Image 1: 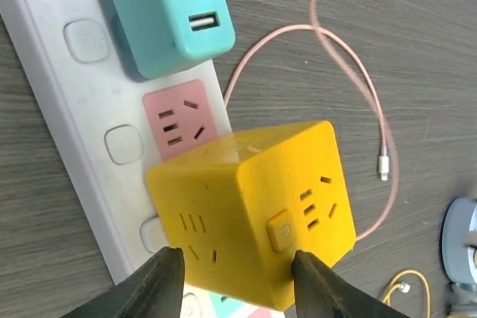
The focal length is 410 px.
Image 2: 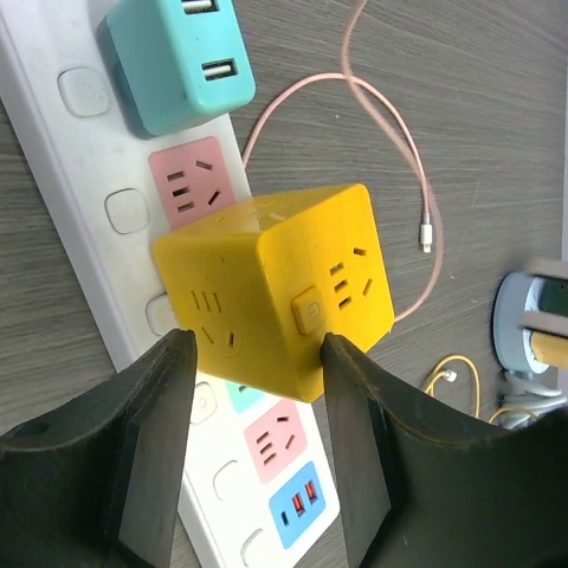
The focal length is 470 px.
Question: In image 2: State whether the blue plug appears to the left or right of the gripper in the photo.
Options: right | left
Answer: left

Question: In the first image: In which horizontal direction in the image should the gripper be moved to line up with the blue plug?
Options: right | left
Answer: left

